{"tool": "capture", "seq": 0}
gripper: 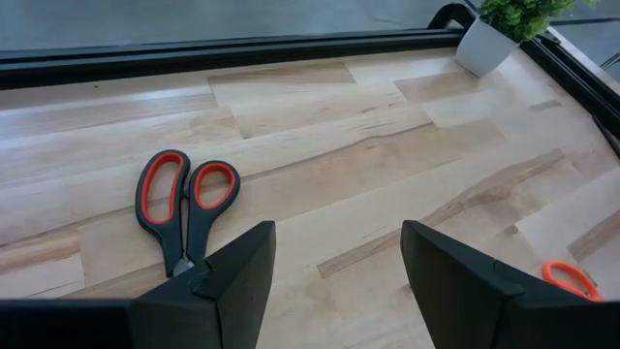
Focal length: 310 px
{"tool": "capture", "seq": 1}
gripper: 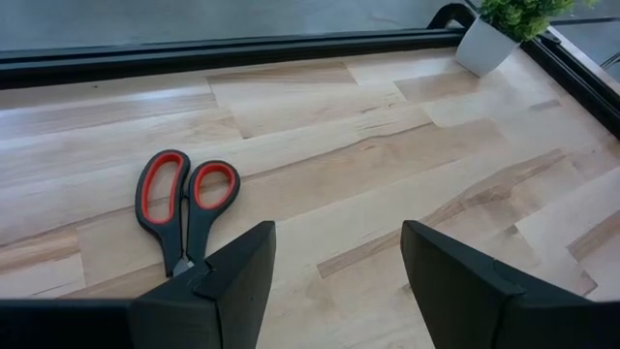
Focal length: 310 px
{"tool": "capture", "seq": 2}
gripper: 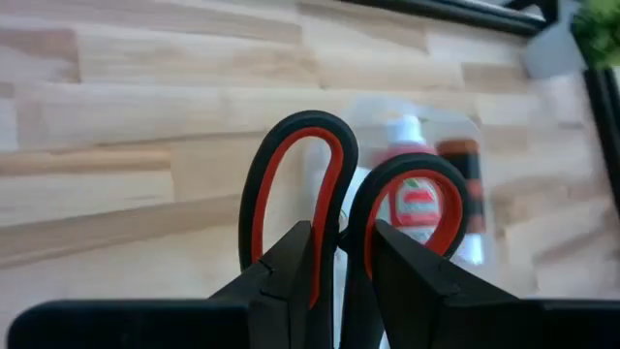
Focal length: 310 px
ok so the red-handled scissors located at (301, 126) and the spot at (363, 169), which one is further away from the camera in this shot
the spot at (363, 169)

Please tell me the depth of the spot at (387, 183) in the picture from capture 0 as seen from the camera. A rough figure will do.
32 cm

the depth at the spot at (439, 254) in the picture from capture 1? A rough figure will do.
8 cm

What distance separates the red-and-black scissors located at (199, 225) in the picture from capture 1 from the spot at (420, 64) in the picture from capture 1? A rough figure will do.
38 cm

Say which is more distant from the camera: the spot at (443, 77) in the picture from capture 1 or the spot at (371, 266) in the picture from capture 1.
the spot at (443, 77) in the picture from capture 1

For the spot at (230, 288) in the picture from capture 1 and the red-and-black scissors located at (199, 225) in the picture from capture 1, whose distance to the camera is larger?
the red-and-black scissors located at (199, 225) in the picture from capture 1

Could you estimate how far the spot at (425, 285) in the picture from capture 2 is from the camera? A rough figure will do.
6 cm

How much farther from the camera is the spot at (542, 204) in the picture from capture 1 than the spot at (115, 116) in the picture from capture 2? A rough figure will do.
15 cm

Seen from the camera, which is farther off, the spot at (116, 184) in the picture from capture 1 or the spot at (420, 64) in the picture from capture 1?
the spot at (420, 64) in the picture from capture 1

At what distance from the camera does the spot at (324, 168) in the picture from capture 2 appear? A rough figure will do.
28 cm

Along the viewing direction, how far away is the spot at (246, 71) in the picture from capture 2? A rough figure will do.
27 cm

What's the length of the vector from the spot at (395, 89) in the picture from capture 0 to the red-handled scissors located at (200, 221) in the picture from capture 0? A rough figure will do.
29 cm

